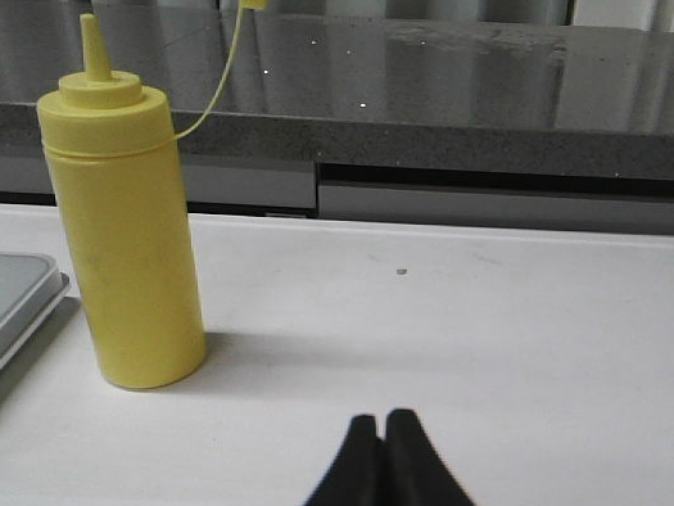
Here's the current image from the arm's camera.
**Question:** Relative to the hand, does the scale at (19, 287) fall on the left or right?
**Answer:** Left.

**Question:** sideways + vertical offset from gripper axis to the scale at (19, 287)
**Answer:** Left by 231 millimeters; down by 68 millimeters.

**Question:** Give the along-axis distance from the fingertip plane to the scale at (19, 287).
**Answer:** 273 millimeters.

